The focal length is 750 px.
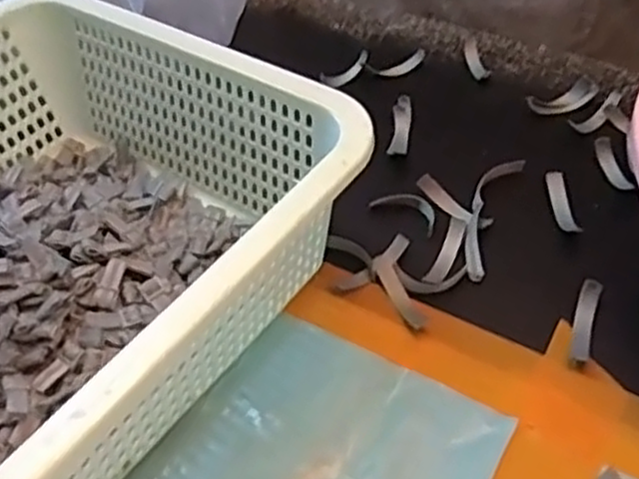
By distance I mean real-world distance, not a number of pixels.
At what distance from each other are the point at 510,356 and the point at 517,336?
0.044 ft

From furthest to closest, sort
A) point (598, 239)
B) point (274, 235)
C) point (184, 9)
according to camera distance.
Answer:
point (184, 9) > point (598, 239) > point (274, 235)

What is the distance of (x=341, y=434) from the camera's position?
35.8 cm

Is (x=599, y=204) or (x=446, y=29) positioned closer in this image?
(x=599, y=204)

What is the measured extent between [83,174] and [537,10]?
0.344 m

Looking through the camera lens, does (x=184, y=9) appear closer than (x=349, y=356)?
No

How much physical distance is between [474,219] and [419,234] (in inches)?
1.32

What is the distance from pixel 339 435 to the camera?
35.8 cm

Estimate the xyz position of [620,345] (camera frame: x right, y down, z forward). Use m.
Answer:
(0.155, 0.055, 0.384)

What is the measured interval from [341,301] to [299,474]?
100mm

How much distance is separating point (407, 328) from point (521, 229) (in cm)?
9.6

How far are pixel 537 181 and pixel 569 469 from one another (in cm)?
18.5

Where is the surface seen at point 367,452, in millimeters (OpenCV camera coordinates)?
(23, 100, 351)

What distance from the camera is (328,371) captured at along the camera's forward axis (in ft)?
1.261

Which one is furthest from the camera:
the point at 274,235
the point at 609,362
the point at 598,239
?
the point at 598,239

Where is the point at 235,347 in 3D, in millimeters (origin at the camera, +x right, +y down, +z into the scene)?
(-42, 54, 371)

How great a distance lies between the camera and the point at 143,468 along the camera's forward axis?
0.352m

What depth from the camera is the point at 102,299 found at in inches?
15.09

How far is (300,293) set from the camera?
0.414 meters

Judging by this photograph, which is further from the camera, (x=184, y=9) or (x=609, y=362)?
(x=184, y=9)

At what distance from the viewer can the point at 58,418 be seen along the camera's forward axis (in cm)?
25.6

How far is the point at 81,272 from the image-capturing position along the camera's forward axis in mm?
391

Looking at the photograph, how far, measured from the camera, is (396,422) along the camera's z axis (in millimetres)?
360
